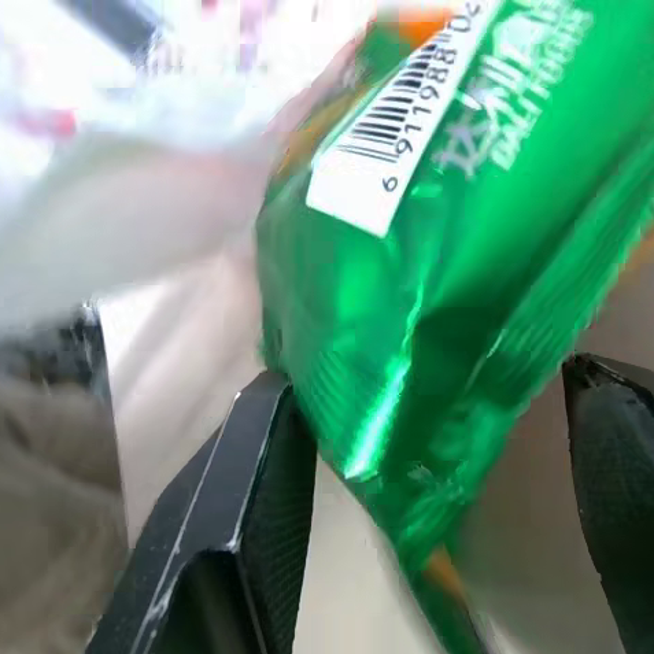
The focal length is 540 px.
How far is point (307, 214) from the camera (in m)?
0.081
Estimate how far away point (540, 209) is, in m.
0.069
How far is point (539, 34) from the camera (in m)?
0.069
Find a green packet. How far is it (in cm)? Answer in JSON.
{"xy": [458, 229], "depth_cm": 6.8}
